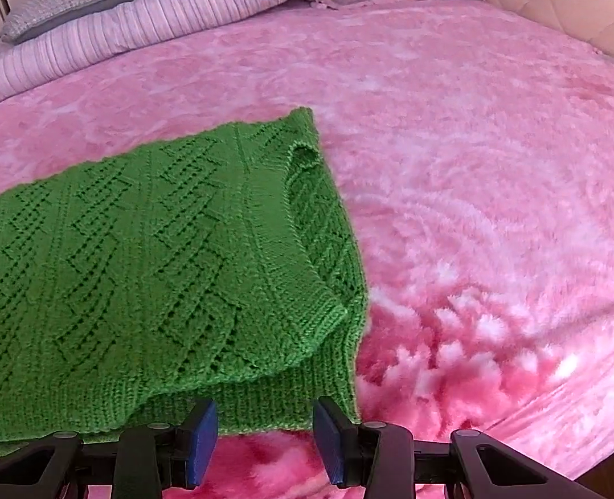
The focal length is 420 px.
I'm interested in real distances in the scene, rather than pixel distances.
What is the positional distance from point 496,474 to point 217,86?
1.823 ft

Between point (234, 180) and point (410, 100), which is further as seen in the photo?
point (410, 100)

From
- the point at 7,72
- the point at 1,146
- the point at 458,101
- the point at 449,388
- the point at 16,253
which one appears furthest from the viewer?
the point at 7,72

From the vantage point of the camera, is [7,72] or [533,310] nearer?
[533,310]

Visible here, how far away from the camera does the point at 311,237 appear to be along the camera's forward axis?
0.269 meters

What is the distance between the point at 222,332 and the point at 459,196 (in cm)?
20.9

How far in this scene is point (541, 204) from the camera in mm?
302

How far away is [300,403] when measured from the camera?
0.190 metres

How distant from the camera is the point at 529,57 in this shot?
53.5cm

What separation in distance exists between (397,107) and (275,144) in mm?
170

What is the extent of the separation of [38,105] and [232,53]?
357mm

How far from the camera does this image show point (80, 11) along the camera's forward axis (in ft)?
2.314

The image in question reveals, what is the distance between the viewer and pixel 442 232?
285 millimetres

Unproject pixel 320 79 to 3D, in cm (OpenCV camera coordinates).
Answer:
(2.1, -21.6, 51.4)

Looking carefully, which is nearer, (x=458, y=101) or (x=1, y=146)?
(x=458, y=101)

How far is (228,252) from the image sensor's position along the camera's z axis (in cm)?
24.4

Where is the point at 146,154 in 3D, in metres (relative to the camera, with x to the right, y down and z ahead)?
(-0.130, -0.082, 0.331)

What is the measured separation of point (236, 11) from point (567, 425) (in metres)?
0.824

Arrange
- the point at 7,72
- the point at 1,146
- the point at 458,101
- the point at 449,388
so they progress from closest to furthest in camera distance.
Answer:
the point at 449,388, the point at 458,101, the point at 1,146, the point at 7,72

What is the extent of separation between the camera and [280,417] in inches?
7.31

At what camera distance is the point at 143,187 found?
298mm

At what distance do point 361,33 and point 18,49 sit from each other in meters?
0.666

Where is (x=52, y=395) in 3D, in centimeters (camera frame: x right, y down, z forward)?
(-12.9, 7.2, 18.0)
